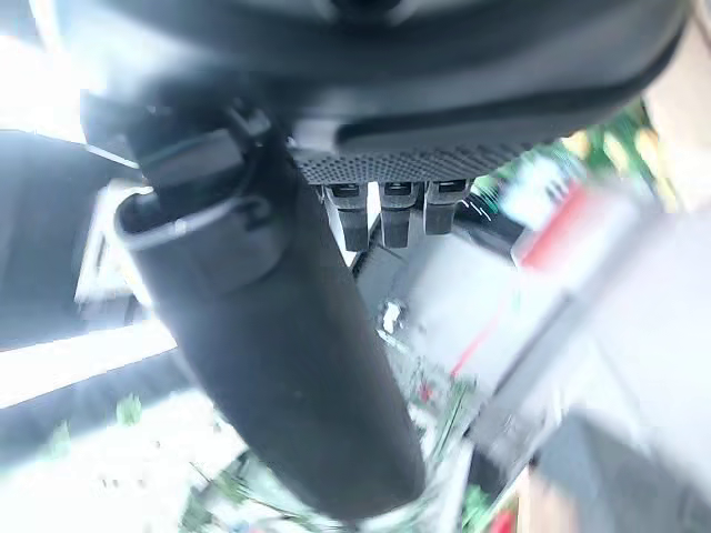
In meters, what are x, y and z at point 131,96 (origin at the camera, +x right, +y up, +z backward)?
(-0.034, 0.028, -0.052)

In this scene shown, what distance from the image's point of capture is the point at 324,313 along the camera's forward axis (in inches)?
2.48

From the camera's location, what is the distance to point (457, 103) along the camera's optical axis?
48mm

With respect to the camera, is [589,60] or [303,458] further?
[303,458]

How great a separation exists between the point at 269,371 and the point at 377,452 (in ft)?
0.118

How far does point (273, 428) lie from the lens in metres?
0.069

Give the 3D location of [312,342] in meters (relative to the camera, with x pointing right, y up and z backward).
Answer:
(-0.008, -0.012, -0.063)

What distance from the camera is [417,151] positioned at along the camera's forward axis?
0.211 ft

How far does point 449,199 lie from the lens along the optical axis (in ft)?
0.450

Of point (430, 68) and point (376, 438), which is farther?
point (376, 438)

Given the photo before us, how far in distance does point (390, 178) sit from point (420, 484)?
0.087 m

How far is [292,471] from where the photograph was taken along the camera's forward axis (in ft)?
0.247

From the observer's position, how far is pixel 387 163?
0.087 metres

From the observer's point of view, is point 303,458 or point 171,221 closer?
point 171,221

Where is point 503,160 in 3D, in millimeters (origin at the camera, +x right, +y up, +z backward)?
(32, 25, -71)

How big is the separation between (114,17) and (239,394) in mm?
61

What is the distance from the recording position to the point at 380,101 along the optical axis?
0.159ft

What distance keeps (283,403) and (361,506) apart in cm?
4.2

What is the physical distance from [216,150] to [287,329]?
0.102 ft

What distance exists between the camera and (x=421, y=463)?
0.306 feet
